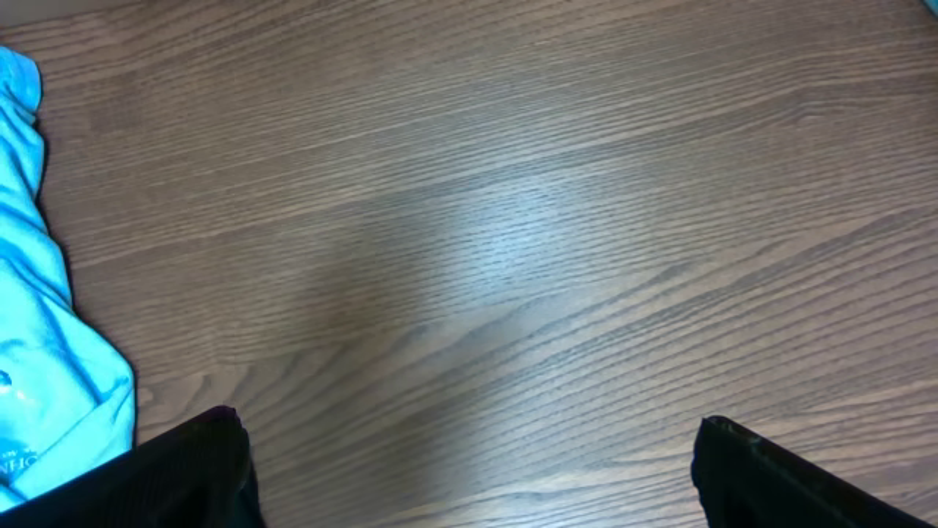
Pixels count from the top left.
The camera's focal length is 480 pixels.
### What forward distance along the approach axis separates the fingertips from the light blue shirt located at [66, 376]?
15.9 cm

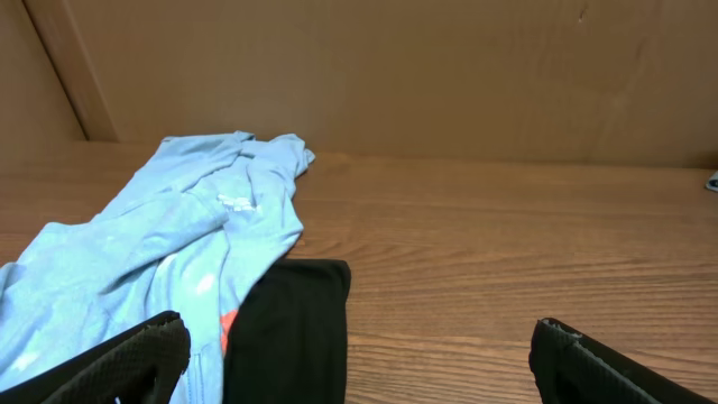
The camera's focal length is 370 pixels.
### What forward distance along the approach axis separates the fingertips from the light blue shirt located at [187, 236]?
21.1 cm

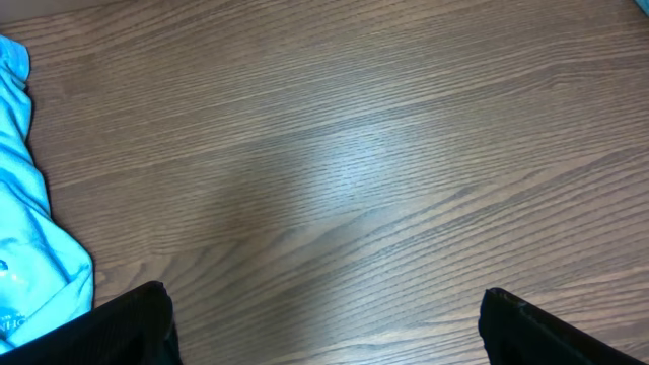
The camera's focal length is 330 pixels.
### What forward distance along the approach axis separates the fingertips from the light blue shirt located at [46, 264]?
15.7 cm

